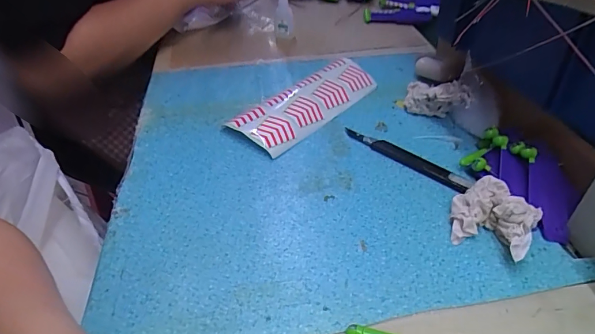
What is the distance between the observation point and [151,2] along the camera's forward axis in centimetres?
57.7

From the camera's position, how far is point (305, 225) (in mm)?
377

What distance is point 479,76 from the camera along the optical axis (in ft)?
1.544

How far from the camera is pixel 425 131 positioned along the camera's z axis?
49.1cm

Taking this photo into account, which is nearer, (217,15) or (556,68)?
(556,68)

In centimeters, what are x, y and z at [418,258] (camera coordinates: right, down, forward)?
(10.4, 7.8, 35.0)

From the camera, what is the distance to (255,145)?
454 mm

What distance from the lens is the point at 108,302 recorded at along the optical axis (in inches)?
12.59

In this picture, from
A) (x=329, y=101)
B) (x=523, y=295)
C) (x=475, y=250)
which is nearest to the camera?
(x=523, y=295)

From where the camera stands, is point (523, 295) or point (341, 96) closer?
point (523, 295)

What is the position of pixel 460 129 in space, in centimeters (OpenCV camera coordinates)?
(19.6, -4.5, 49.3)

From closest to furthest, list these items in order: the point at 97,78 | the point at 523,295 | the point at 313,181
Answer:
1. the point at 523,295
2. the point at 313,181
3. the point at 97,78

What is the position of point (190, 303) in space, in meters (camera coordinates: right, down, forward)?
(-0.083, 0.106, 0.316)

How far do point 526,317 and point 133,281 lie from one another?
0.308m

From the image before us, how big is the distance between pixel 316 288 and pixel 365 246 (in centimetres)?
6.1

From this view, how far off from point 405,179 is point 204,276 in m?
0.222

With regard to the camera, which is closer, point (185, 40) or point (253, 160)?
point (253, 160)

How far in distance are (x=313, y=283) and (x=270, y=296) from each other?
1.45 inches

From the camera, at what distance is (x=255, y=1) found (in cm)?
85.8

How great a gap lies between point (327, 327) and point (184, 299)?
0.367 feet

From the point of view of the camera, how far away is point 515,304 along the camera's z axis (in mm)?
318

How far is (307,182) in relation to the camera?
1.388 feet

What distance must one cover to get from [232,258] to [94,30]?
1.373 feet
